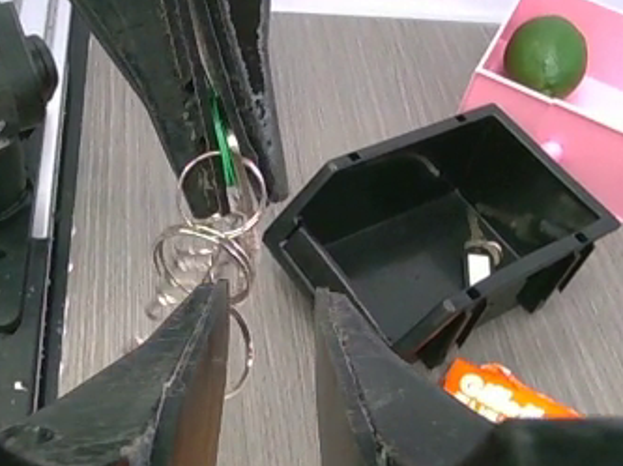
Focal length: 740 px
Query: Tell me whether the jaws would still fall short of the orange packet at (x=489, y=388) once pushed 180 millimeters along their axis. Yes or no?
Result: no
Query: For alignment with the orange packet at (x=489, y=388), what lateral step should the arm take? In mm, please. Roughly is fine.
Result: right 121 millimeters
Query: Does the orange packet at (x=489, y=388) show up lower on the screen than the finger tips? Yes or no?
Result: yes
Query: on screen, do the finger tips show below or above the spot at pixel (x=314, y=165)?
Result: below
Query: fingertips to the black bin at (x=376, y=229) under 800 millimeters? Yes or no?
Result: yes
